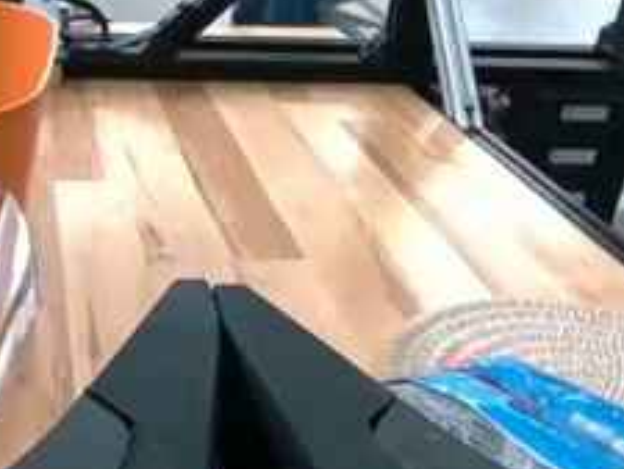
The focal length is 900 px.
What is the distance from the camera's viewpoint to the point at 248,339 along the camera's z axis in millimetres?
88

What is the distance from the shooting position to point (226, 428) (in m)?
0.089

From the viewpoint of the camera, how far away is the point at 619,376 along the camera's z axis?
42.7 cm

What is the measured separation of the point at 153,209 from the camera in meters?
0.529

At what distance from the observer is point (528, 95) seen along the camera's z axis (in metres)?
0.916

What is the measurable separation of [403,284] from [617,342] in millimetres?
105

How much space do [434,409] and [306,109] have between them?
417 millimetres

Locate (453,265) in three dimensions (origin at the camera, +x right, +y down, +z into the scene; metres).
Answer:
(0.075, 0.016, 0.522)

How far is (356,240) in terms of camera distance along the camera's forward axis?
1.737ft

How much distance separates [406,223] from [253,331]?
47.7cm

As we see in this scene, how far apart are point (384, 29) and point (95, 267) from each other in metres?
0.463

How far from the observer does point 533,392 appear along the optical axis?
0.367 meters

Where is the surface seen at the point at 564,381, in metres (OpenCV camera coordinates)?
(0.095, 0.056, 0.378)

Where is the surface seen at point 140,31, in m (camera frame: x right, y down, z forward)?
(-0.156, -0.183, 0.791)

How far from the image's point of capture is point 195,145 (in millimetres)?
631

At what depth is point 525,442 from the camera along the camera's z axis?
0.334 meters

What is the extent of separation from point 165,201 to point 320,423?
47.7 cm

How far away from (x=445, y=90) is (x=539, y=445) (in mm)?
462
